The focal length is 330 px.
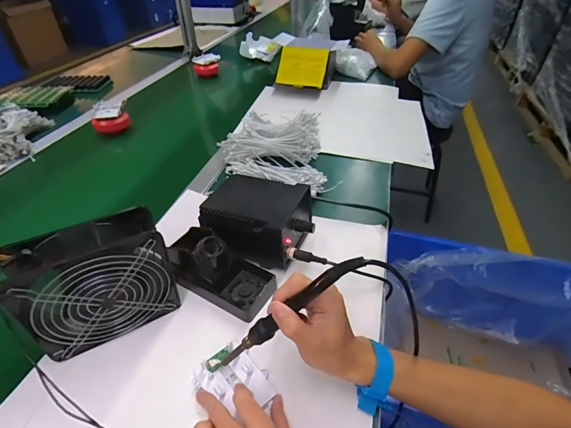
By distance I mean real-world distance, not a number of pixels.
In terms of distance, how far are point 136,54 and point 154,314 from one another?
1.157 m

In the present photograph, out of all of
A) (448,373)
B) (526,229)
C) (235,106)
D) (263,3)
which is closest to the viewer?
(448,373)

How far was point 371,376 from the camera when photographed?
1.117 feet

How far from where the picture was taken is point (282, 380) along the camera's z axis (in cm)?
37.1

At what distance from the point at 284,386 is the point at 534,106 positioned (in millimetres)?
2342

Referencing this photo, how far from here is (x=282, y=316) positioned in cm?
30.7

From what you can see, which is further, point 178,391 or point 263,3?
point 263,3

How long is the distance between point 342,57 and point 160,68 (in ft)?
2.214

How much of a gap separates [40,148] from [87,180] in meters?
0.117

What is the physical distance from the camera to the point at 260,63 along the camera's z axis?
1253 mm

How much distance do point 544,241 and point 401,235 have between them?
4.167 feet

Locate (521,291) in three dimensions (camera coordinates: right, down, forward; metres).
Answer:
(0.510, 0.169, 0.714)

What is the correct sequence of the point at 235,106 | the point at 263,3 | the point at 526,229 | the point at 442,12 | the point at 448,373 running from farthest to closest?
the point at 263,3, the point at 526,229, the point at 235,106, the point at 442,12, the point at 448,373

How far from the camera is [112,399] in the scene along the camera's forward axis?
371 mm

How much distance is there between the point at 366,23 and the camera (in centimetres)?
142.4

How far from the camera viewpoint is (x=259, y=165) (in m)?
0.669

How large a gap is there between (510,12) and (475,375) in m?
2.572

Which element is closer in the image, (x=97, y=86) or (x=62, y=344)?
(x=62, y=344)

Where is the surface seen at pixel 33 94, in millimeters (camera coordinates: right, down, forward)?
(-696, -330, 912)

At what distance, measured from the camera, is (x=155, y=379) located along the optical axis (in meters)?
0.392

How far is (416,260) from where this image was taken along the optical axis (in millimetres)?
769

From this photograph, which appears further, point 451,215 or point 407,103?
point 451,215

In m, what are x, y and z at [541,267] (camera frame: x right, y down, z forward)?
(0.542, 0.115, 0.700)
